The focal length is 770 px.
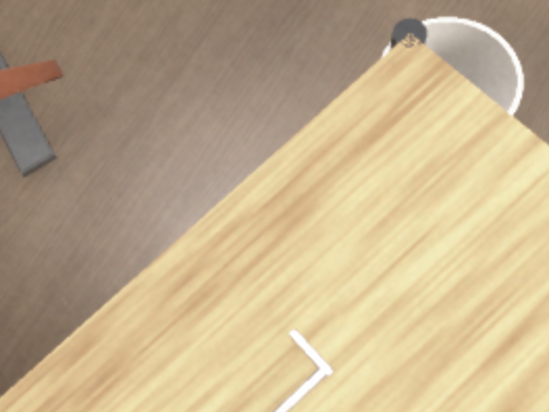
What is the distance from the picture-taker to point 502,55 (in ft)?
1.65

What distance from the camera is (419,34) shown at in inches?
13.61

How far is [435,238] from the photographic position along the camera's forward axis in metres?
0.32

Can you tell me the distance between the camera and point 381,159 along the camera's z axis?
0.33 m

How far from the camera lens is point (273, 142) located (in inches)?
22.85
